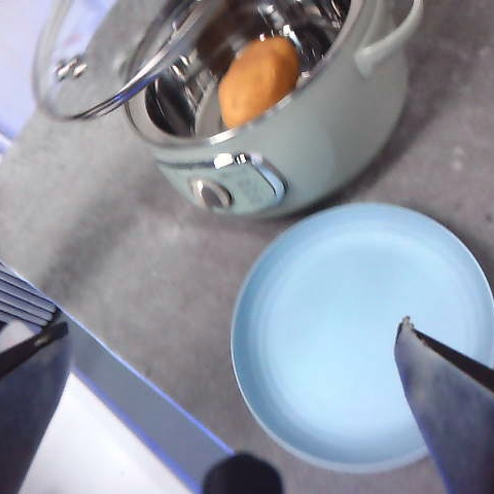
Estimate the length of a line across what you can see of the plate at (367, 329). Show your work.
Actual size ≈ 20.1 cm
Edges: (276, 442), (442, 225)
Size in pixels = sqrt((442 - 276)^2 + (442 - 225)^2) = 273 px
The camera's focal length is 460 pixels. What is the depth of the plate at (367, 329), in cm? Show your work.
Depth = focal length * actual size / size in pixels = 460 * 20.1 / 273 = 33.9 cm
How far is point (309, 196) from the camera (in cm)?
39.9
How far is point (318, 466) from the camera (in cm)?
33.9
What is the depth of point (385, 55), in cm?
32.7
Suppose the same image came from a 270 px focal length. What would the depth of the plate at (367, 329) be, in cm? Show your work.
Depth = focal length * actual size / size in pixels = 270 * 20.1 / 273 = 19.9 cm
